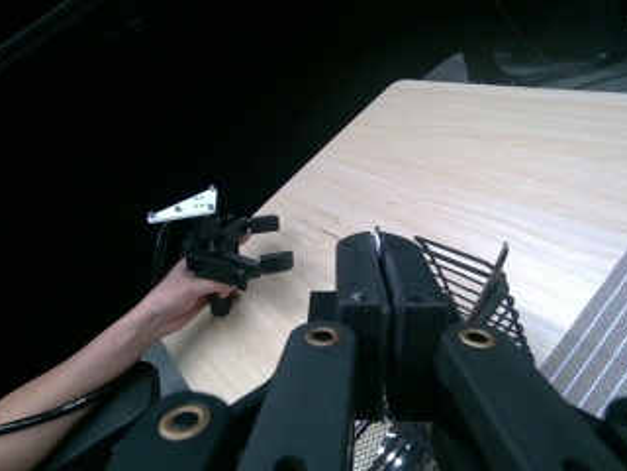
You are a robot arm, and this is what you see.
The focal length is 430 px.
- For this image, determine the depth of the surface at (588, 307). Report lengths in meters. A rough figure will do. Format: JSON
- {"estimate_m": 0.35}
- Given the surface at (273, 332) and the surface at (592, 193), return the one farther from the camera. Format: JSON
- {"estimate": "surface at (273, 332)"}
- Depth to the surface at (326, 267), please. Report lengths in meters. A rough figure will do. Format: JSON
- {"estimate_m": 0.54}
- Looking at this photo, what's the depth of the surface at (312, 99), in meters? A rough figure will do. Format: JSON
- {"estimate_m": 1.39}
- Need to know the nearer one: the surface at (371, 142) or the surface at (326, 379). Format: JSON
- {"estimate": "surface at (326, 379)"}
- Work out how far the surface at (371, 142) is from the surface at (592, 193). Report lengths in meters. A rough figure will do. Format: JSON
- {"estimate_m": 0.35}
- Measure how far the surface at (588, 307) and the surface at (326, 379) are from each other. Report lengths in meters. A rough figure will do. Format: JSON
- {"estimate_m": 0.37}
